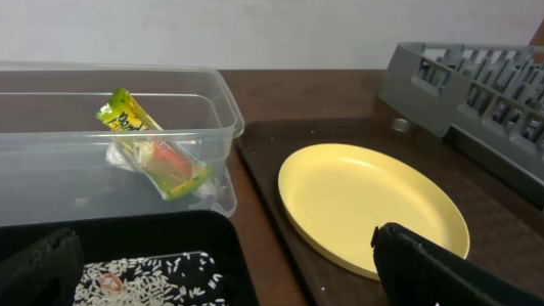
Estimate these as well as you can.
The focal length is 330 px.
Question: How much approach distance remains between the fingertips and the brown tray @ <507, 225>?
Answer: about 0.199 meters

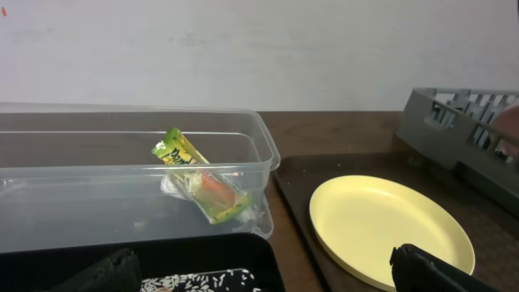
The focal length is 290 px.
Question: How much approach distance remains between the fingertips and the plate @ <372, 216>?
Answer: about 0.228 meters

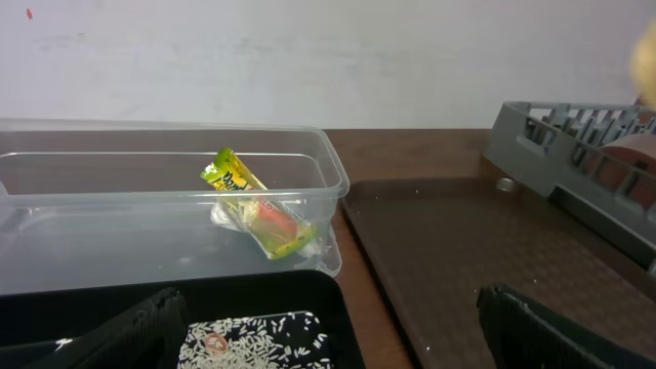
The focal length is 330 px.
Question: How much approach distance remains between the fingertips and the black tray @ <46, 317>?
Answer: about 0.094 meters

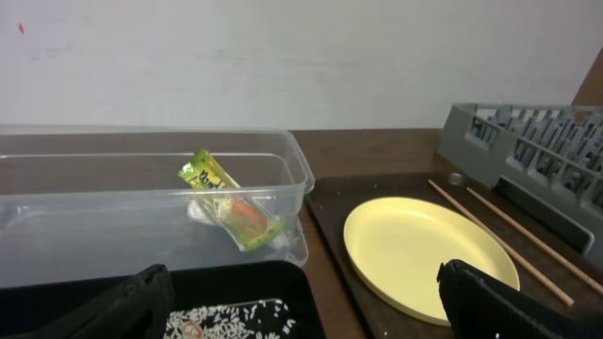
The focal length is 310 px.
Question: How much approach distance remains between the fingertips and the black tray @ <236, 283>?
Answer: about 0.123 meters

